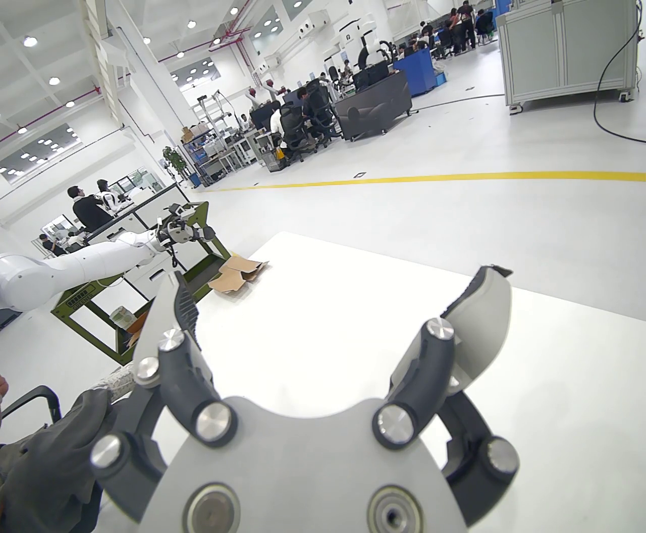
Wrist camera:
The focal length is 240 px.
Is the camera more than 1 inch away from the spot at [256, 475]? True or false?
true

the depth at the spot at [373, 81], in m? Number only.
2.441

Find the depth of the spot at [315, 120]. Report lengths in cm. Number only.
308.9

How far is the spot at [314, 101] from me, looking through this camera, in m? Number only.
3.002

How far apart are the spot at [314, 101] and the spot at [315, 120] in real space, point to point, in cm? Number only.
22.6

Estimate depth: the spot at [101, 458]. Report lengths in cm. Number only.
5.6

